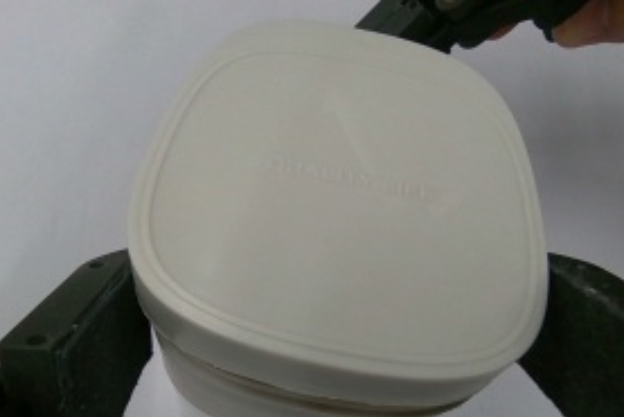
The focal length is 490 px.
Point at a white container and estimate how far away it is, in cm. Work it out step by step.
Position in the image: (339, 249)
Endpoints: (138, 286), (530, 171)
Size in the image = √((530 - 138)² + (286 - 171)²) = 409 px
Real size ≈ 7.1 cm
Distance = focal length × real size / size in the image = 490 × 7.1 / 409 = 8.5 cm
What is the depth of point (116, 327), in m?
0.083
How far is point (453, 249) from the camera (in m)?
0.081
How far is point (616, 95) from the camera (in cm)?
28.3
